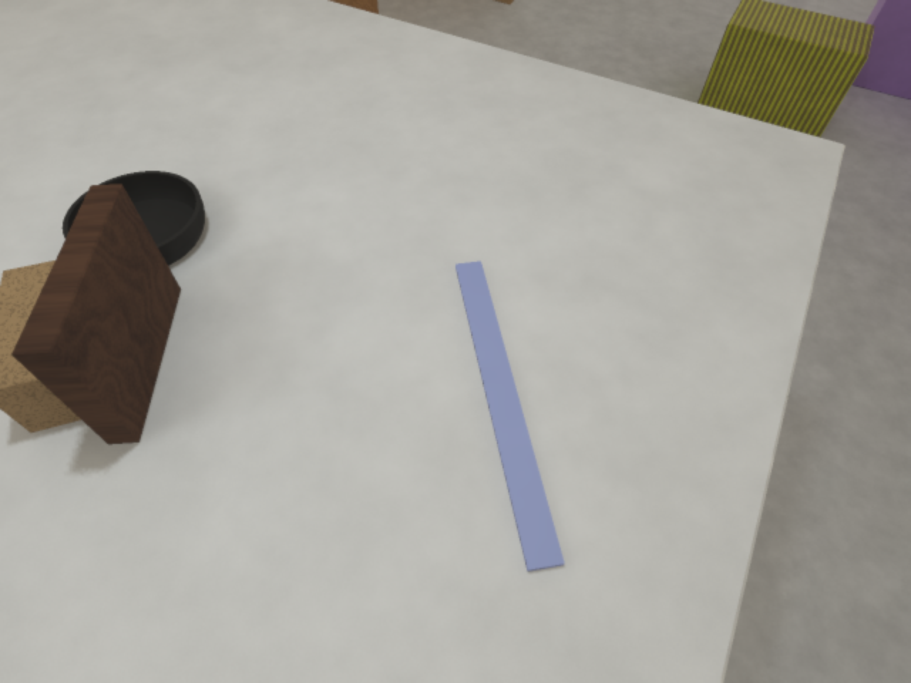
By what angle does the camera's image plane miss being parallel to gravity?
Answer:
53 degrees
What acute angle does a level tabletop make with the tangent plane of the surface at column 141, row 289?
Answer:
90 degrees
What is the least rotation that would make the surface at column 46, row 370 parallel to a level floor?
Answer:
90 degrees
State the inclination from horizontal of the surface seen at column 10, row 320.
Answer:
0 degrees
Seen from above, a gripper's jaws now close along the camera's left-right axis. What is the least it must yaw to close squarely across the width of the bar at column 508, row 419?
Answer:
11 degrees
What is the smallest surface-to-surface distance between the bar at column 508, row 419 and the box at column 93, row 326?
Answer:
0.18 meters
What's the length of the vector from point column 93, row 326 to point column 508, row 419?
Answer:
0.21 meters
